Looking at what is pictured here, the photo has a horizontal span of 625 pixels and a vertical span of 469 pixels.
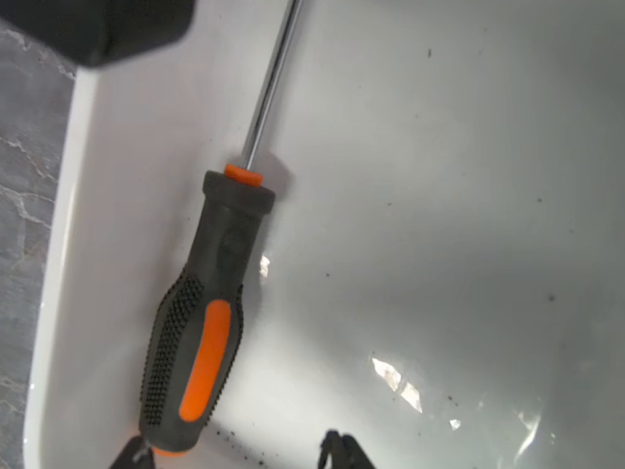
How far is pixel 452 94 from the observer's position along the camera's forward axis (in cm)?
15.7

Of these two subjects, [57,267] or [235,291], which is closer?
[57,267]

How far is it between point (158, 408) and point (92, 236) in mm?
64

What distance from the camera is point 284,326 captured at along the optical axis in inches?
6.40

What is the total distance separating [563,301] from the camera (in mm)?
168

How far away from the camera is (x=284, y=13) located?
14.8 centimetres

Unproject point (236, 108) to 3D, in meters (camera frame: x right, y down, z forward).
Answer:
(-0.029, -0.043, 0.148)

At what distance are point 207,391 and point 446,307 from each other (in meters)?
0.091

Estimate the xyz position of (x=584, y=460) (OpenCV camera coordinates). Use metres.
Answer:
(0.095, 0.076, 0.174)

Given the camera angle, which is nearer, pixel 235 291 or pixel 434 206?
pixel 235 291

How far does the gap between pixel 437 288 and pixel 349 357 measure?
4.0 centimetres

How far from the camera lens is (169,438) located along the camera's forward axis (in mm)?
138

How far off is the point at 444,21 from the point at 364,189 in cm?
6.0

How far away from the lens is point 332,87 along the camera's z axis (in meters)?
0.152

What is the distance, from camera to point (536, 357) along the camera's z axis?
169 millimetres

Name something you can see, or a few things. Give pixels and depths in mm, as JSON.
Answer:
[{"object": "screwdriver", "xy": [199, 328], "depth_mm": 132}]

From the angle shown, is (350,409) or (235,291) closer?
(235,291)

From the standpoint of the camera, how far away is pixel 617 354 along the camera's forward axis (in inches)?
6.73
